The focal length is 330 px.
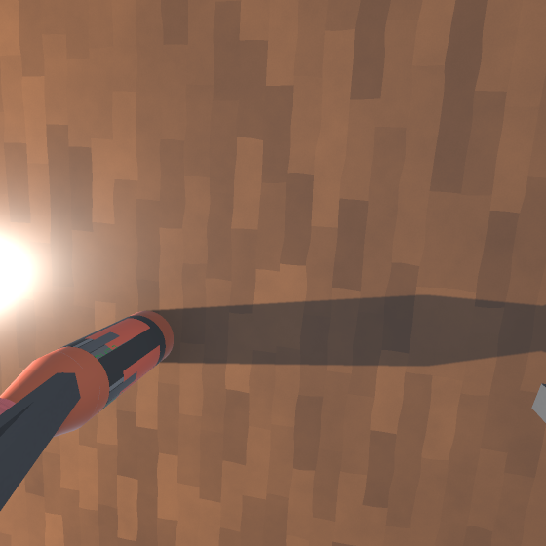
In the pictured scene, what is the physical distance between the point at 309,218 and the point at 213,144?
94 millimetres

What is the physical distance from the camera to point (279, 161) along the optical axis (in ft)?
0.830

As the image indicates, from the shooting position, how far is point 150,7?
252mm

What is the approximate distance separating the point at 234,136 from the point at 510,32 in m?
0.194

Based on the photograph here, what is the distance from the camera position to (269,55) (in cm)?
24.3

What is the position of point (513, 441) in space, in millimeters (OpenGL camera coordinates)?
(183, -128, -255)

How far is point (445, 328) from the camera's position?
251mm

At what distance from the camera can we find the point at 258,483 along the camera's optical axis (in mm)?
295

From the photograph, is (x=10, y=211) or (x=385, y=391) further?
(x=10, y=211)

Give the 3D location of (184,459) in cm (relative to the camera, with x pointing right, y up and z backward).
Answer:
(-8.0, -17.0, -30.4)

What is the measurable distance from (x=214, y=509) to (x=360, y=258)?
26.2 cm

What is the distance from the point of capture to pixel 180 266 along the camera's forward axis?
278 millimetres

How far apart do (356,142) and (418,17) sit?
88 mm

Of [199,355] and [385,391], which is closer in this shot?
[385,391]

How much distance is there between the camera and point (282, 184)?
0.255 metres

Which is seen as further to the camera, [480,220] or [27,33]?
[27,33]

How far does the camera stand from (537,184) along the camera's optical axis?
22.7 cm

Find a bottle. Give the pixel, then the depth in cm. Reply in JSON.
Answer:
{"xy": [98, 365], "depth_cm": 20.1}
